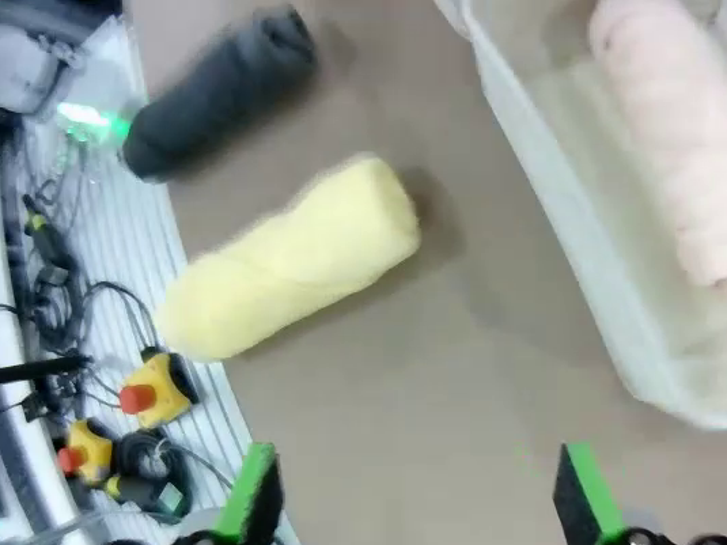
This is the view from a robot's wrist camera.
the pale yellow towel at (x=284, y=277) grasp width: 8.0cm
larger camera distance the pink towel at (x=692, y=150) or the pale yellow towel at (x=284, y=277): the pale yellow towel
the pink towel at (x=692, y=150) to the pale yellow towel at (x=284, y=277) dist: 27.9cm
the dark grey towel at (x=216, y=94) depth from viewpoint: 34.2cm
